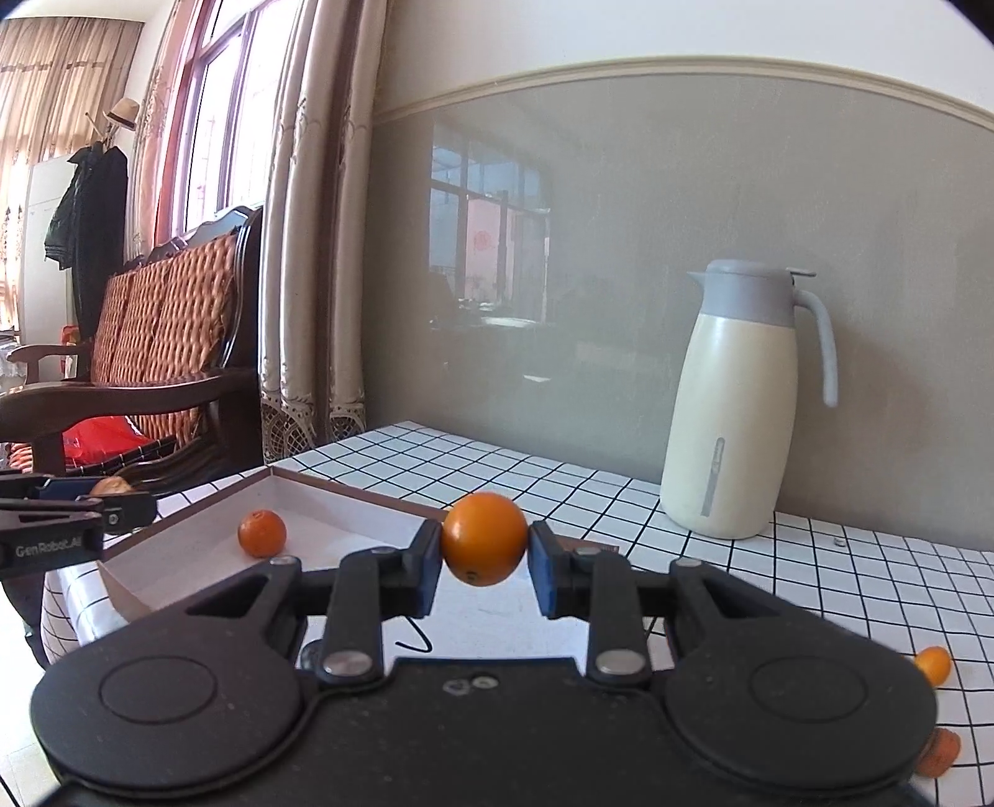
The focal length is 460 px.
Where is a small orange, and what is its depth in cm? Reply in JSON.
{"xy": [484, 531], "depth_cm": 13.1}
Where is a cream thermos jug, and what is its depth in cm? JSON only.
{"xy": [737, 393], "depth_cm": 38.0}
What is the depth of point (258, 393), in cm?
80.3
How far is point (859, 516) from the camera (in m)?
0.422
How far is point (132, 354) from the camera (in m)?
1.136
